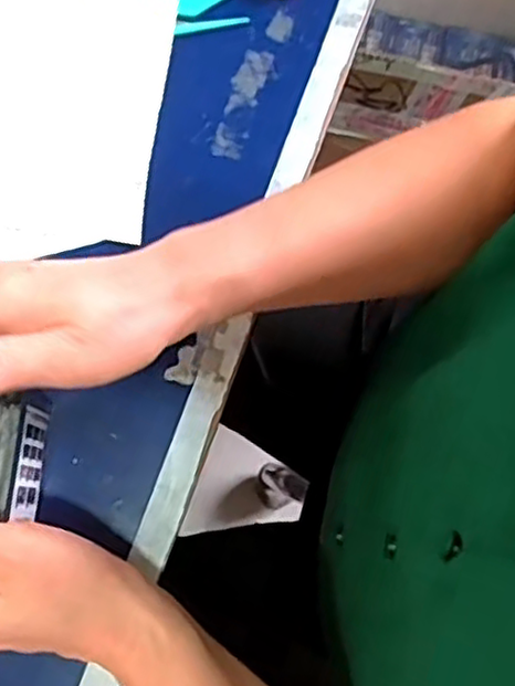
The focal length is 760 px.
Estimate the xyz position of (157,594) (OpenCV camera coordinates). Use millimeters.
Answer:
(-46, 113, 343)

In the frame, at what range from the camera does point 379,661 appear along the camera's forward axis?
0.351m

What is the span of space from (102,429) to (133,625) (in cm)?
11.1

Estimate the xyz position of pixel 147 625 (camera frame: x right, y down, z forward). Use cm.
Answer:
(-4.9, 12.2, 32.9)

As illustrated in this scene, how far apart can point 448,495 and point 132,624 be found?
0.473ft

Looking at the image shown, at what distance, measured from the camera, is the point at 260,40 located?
0.456 m

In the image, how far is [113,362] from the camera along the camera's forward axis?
304mm

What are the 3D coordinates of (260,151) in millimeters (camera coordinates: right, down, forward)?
(0, -113, 445)

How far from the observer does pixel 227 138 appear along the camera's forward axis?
0.442 m

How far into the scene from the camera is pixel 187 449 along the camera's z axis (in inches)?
16.01

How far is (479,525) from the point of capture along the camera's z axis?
29.1 cm

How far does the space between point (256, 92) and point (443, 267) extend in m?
0.163

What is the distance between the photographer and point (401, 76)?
0.687m

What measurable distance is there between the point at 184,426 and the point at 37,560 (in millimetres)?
120

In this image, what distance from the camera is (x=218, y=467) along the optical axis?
1140mm

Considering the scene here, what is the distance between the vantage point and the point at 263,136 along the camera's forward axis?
1.467ft
